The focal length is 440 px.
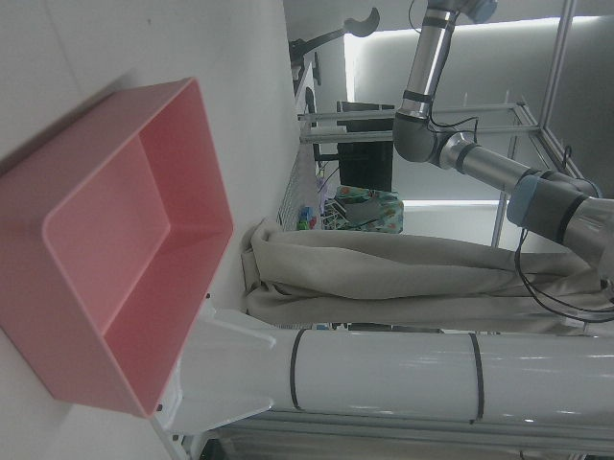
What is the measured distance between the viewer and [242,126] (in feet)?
3.446

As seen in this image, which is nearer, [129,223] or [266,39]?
[129,223]

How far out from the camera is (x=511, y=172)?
1126 mm

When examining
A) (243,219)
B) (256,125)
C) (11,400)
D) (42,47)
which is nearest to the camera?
(11,400)

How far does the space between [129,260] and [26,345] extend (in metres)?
0.203

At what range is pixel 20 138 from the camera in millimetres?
401

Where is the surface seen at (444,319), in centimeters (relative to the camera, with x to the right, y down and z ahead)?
(30.9, 20.9, 101.0)

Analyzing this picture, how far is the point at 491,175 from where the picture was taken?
3.834ft

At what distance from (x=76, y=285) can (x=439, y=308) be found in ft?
2.544

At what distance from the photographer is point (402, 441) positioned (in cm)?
77.3

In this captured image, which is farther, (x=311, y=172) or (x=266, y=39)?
(x=311, y=172)

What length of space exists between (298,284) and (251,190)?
27.3 centimetres

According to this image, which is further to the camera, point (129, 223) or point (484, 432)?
point (484, 432)

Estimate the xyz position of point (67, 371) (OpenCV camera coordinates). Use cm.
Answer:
(-21.5, 12.8, 39.4)

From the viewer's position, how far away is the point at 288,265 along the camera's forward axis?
3.295 feet

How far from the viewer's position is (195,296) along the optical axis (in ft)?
1.820

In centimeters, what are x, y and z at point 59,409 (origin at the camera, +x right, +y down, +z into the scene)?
(-25.2, 18.4, 44.6)

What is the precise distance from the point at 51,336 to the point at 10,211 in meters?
0.114

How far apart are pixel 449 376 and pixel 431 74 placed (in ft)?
2.679

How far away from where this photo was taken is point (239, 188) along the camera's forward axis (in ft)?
3.356

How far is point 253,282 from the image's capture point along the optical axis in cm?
106.2

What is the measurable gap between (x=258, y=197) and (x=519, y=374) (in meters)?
0.777

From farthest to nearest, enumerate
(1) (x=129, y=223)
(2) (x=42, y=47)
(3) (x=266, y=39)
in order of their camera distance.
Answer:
1. (3) (x=266, y=39)
2. (1) (x=129, y=223)
3. (2) (x=42, y=47)
